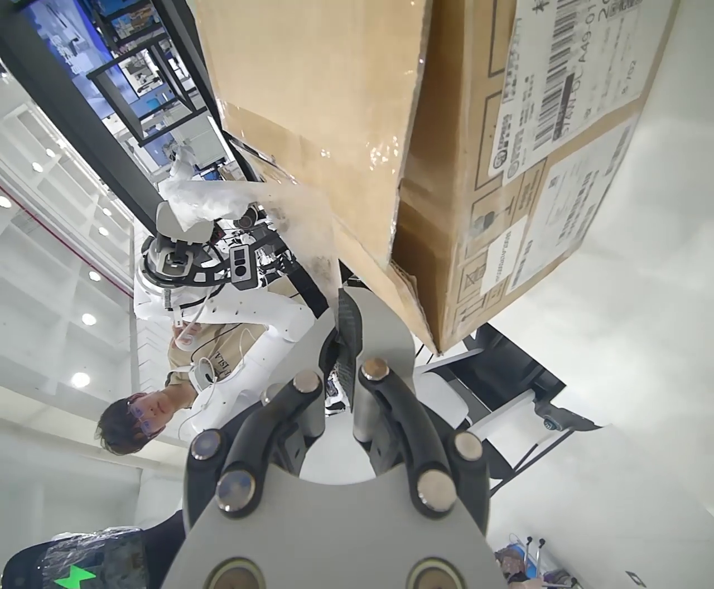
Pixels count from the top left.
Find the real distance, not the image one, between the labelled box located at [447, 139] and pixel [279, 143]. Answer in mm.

Around 120 mm

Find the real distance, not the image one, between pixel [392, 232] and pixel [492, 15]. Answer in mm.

Around 65 mm

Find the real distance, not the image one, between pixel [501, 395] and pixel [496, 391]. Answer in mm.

Around 15 mm

